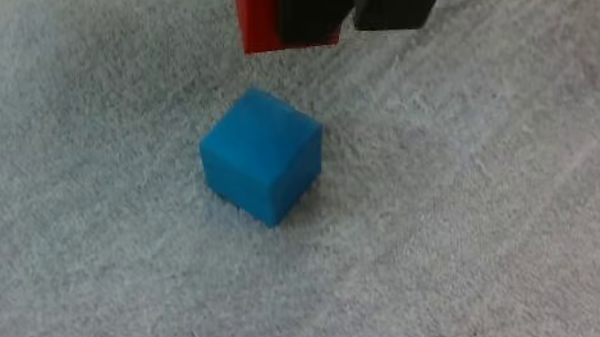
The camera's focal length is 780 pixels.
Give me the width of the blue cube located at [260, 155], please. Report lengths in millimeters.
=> Approx. 55 millimeters.
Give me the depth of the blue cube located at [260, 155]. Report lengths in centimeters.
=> Approx. 35.0 centimeters.
